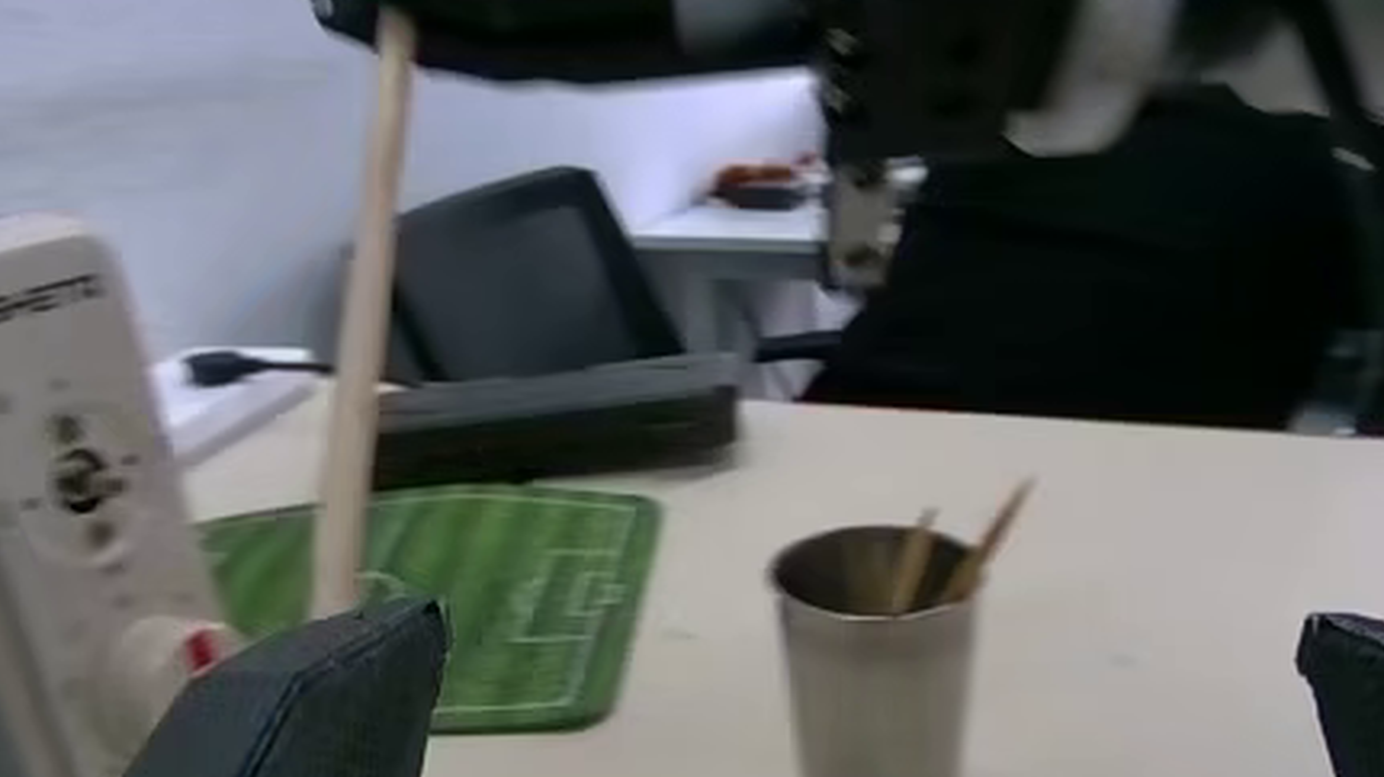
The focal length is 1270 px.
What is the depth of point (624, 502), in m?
0.63
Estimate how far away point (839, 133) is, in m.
0.20
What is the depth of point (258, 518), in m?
0.62
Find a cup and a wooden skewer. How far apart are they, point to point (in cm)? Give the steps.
Cup: at (878, 685), depth ≈ 35.4 cm
Wooden skewer: at (364, 316), depth ≈ 18.6 cm
Difference across the image ≈ 11.2 cm
Depth difference = 35.4 - 18.6 = 16.8 cm
Total distance = √(difference across the image² + depth difference²) = √(11.2² + 16.8²) = 20.2 cm
